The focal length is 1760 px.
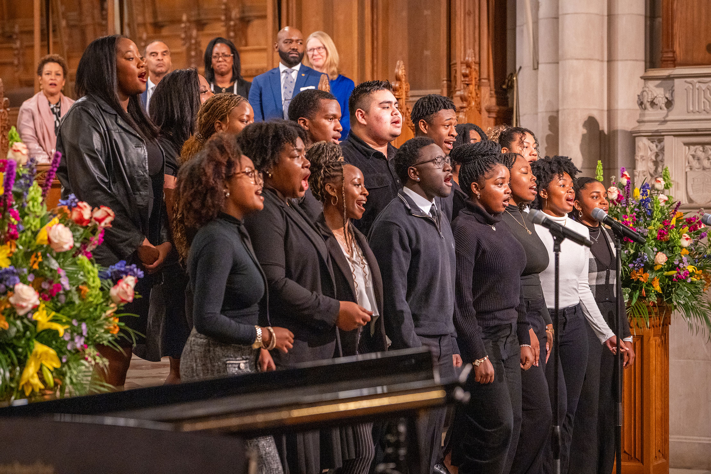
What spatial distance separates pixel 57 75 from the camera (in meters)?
13.7

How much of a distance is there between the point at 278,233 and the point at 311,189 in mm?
909

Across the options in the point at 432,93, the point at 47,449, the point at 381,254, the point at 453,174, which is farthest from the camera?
the point at 432,93

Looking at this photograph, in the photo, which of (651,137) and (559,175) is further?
(651,137)

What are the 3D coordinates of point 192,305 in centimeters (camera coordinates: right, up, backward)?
(-59, -25, -635)

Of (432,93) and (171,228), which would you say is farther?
(432,93)

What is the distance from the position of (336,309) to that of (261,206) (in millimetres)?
536

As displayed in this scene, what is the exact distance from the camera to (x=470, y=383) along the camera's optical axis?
26.6 ft

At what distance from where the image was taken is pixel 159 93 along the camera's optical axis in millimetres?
8227

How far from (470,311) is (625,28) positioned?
8.05 metres

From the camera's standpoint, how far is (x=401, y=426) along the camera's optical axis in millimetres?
4430

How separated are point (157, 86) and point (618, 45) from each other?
803 cm

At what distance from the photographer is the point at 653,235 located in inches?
446

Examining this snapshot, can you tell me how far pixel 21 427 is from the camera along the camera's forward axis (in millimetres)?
2709

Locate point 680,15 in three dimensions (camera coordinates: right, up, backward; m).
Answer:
(2.84, 1.93, -15.33)

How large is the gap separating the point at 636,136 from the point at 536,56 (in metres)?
1.72

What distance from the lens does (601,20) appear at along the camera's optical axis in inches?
615

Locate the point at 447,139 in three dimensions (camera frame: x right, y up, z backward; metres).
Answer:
(0.50, 0.53, -9.47)

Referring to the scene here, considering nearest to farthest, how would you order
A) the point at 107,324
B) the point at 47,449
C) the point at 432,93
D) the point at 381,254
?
the point at 47,449 < the point at 107,324 < the point at 381,254 < the point at 432,93

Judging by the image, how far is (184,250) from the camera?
6562mm

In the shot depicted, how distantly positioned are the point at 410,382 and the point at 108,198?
341 cm

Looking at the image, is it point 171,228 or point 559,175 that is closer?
point 171,228

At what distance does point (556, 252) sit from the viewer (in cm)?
685
